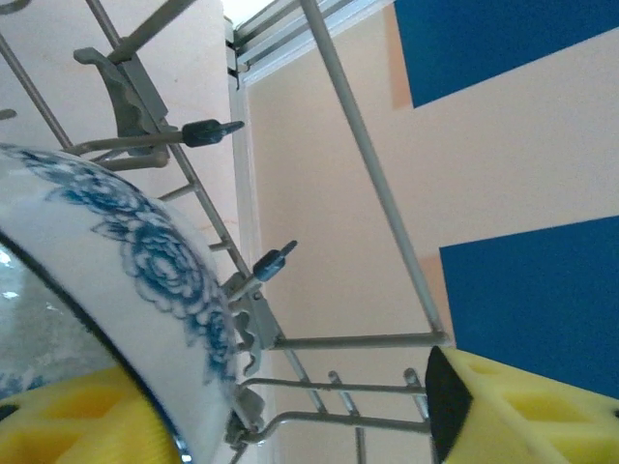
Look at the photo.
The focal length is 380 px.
Question: Is the spot at <362, 102> farther from the camera than the spot at <351, 410>, or is it the other way around?
Answer: spot at <362, 102>

Question: the spot at <97, 29> further from lens than the spot at <128, 367>
Write 1 for yes and 0 for no.
Answer: 1

Question: What's the as-the-crow-flies distance from the spot at <128, 367> to the spot at <563, 241>? Give it in centimeters.
Answer: 25.1

Question: From where this photo was taken, how far away is the spot at <563, 241>? Give it in centimeters.
Answer: 23.0

Question: Less than 20 cm between the lens and the spot at <515, 142>? Write 1 for yes and 0 for no.
Answer: 0

Question: How far away from the viewer does the spot at <612, 273> sit? Give it in centimeters.
Answer: 21.5

Question: How far is the spot at <362, 102> from the spot at <515, 142>? Give it in centimeters.
Answer: 12.6

